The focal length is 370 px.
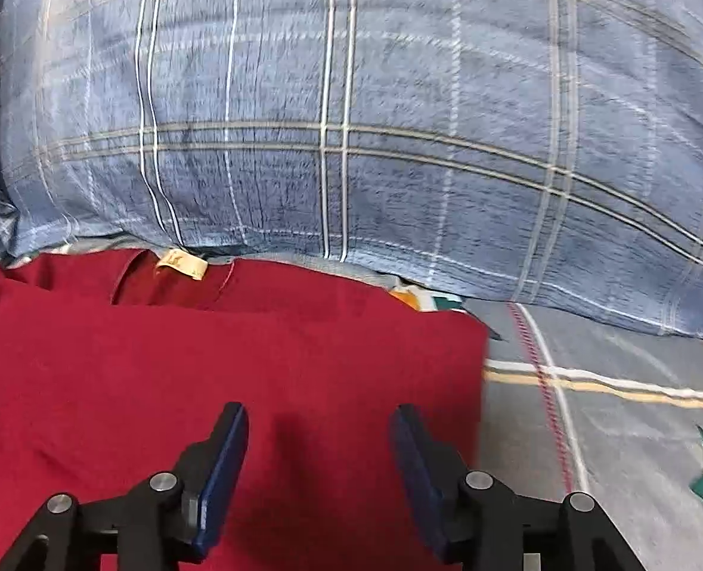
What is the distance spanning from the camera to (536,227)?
0.239 m

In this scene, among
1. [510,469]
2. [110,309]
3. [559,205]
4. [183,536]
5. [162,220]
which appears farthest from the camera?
[162,220]

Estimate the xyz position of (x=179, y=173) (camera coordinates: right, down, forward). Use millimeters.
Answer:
(-131, -89, 250)

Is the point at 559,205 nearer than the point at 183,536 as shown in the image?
No

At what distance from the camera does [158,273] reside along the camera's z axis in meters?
0.251

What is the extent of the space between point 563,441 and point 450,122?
0.209m

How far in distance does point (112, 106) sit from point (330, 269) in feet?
0.765

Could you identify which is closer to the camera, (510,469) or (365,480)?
(365,480)

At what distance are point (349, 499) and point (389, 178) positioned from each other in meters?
0.197

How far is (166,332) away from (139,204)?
15.3cm

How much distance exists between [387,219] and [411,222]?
1.7 cm

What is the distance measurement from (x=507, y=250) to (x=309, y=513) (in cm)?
21.8

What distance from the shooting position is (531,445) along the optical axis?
17.2 centimetres

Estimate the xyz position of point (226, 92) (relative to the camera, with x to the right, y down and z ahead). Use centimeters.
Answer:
(-8.5, -14.0, 22.4)

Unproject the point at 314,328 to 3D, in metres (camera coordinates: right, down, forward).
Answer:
(-0.019, 0.023, 0.190)

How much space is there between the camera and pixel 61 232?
30.0 centimetres

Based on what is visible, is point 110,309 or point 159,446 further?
point 110,309

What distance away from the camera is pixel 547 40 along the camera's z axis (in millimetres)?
180

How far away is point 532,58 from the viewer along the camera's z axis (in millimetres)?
189

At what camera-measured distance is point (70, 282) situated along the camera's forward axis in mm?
242

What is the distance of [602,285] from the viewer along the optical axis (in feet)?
0.812

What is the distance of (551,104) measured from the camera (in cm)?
20.0

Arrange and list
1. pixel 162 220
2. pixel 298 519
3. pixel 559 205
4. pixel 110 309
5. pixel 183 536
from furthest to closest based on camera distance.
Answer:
pixel 162 220
pixel 559 205
pixel 110 309
pixel 298 519
pixel 183 536
